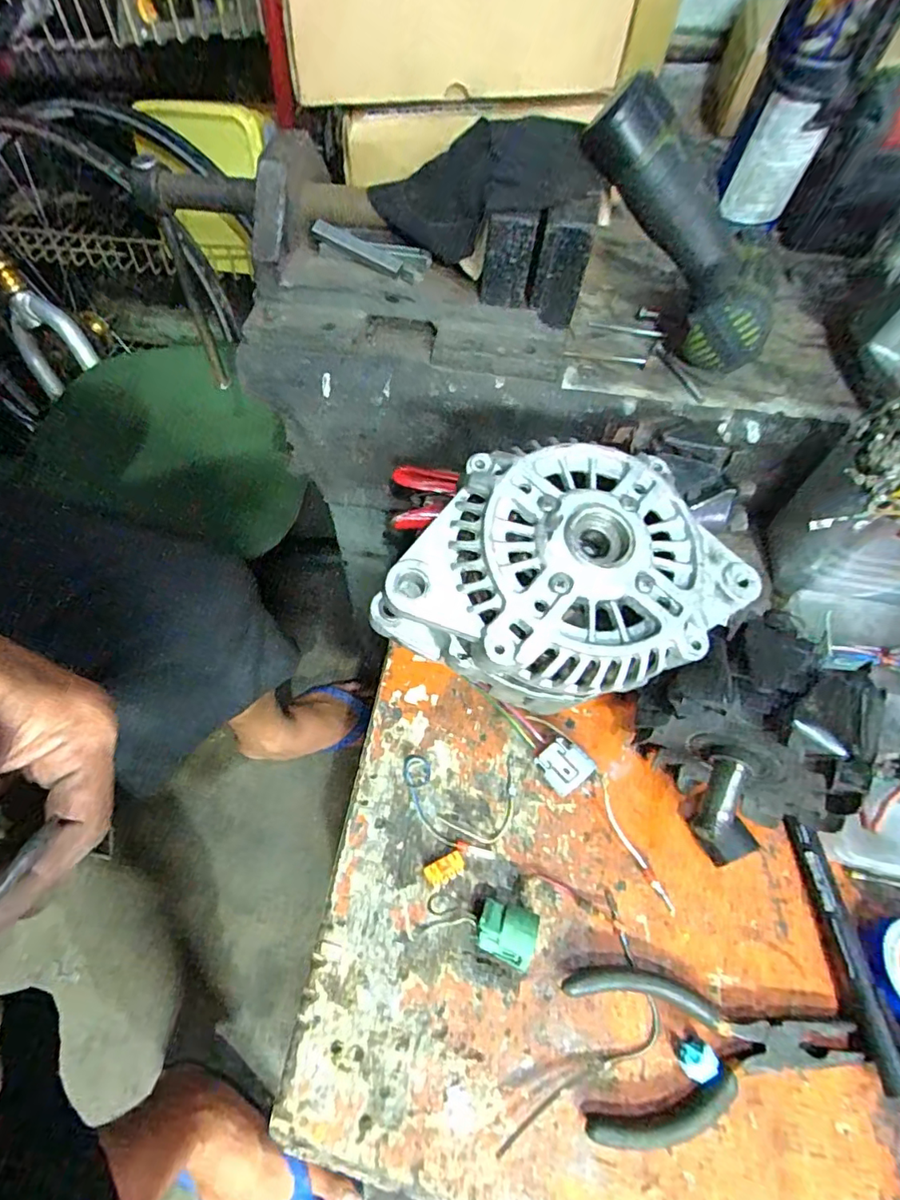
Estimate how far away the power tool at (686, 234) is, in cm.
35.8
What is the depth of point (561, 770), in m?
0.31
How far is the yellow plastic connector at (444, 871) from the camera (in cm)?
30.2
